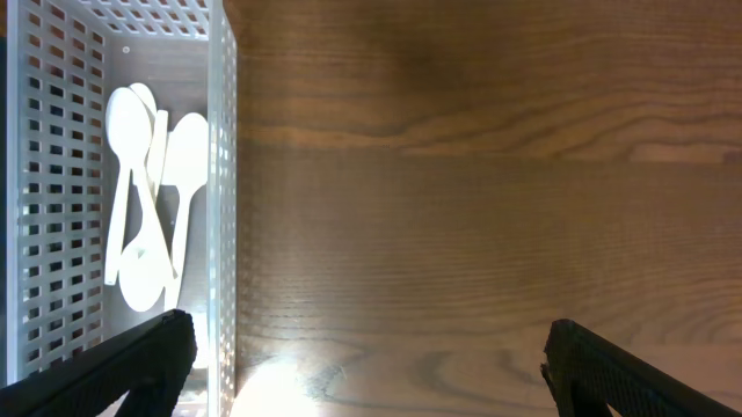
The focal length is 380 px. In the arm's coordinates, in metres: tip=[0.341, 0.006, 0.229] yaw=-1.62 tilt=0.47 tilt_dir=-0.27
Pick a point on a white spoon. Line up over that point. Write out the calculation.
White spoon: at (187, 155)
Going straight down, the gripper lands at: (338, 254)
Gap right in the image: about -0.128 m
Gap up in the image: about 0.083 m
Image right, in the arm's axes = (cos(yaw), sin(yaw)) = (cos(-1.62), sin(-1.62)) = (-0.049, -0.999)
Image up, in the arm's axes = (-sin(yaw), cos(yaw)) = (0.999, -0.049)
Move = gap right * image right + gap up * image up = -0.128 * (-0.049, -0.999) + 0.083 * (0.999, -0.049) = (0.089, 0.124) m
Goal = tip + move = (0.341, 0.006) + (0.089, 0.124) = (0.430, 0.130) m
Length of the move = sqrt(0.089^2 + 0.124^2) = 0.153 m
Lined up before the move (within 0.02 m)? 0.153 >= 0.02, so no
